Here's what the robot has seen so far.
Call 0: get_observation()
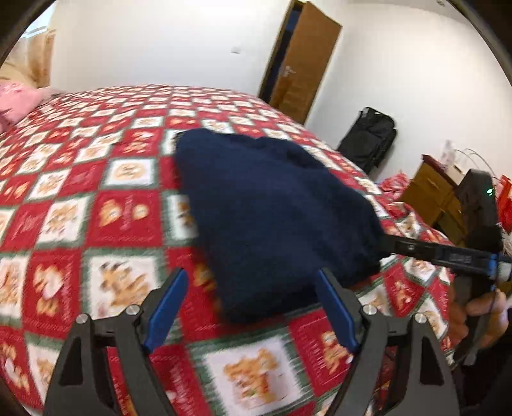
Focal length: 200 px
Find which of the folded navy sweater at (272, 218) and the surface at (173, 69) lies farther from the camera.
The surface at (173, 69)
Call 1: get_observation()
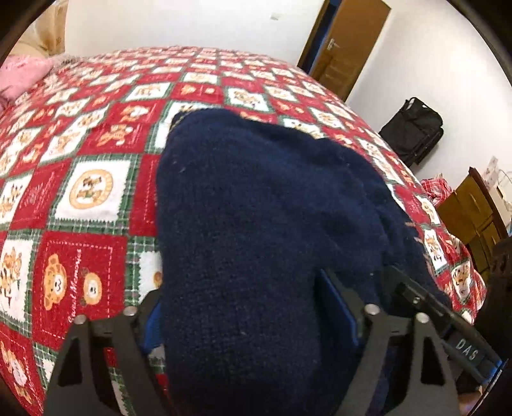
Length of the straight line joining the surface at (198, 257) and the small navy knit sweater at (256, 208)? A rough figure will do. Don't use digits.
Four centimetres
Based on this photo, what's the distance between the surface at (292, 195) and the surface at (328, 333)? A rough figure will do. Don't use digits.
Eight centimetres
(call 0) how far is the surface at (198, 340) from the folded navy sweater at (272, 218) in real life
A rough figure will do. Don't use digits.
Twelve centimetres
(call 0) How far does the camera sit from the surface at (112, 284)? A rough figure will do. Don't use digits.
Fourteen centimetres
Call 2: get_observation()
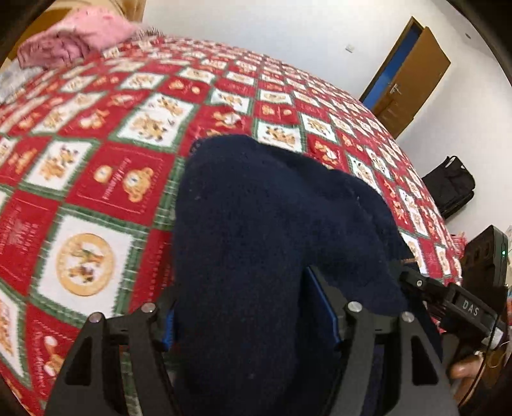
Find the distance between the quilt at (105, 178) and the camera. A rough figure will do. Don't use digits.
Fifteen centimetres
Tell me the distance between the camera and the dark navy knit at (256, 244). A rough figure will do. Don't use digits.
Ten centimetres
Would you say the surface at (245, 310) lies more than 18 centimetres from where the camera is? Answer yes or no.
No
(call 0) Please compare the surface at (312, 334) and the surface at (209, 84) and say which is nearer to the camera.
The surface at (312, 334)
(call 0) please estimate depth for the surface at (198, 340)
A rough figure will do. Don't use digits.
Thirteen centimetres
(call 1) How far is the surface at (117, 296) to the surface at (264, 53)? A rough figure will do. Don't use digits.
Two hundred twenty-seven centimetres
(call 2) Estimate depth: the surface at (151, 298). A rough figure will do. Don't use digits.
Twelve centimetres
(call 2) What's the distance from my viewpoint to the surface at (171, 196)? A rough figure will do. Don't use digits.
Seventeen centimetres
